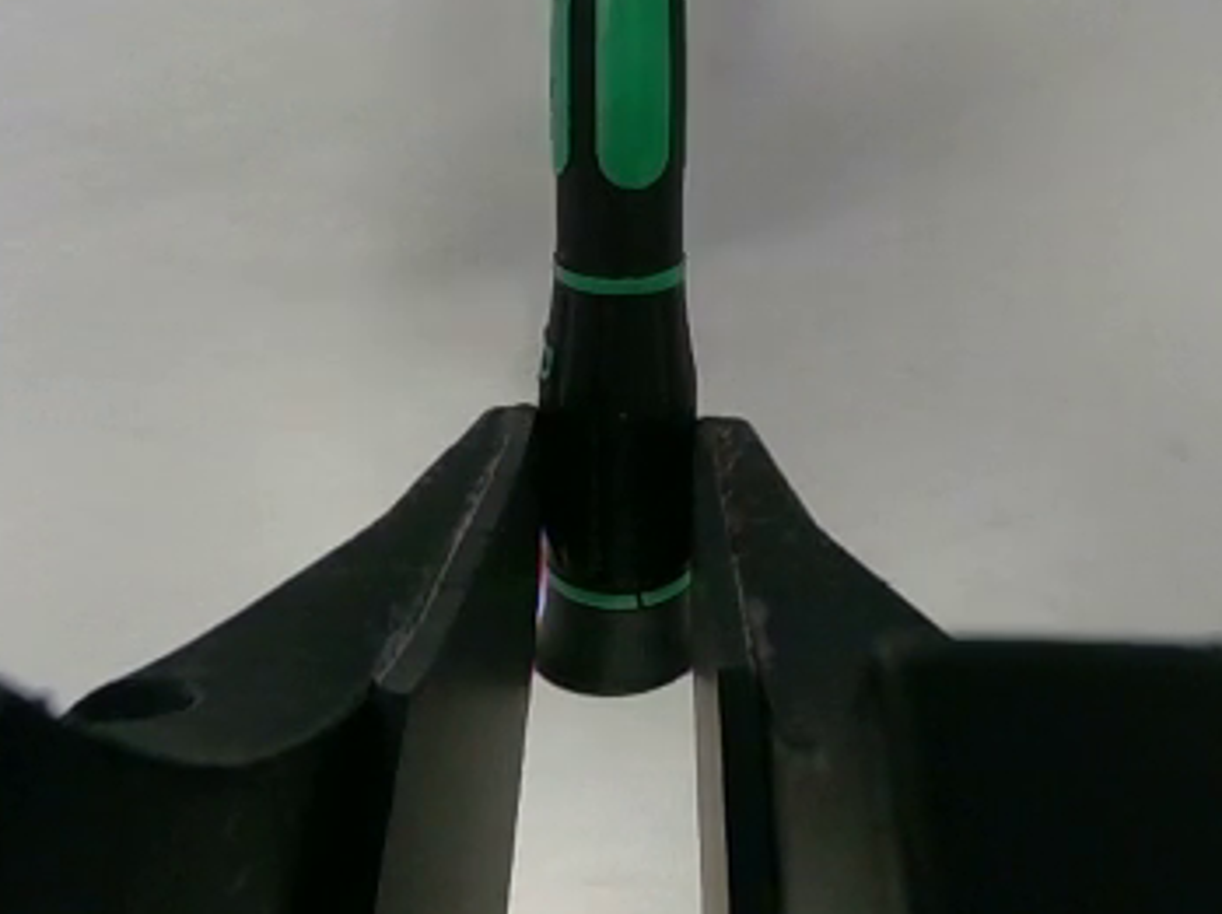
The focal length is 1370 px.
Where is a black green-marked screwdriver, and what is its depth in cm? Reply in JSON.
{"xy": [618, 337], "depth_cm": 13.6}
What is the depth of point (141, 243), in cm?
16.2
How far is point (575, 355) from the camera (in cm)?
13.8
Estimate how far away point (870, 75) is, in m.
0.169
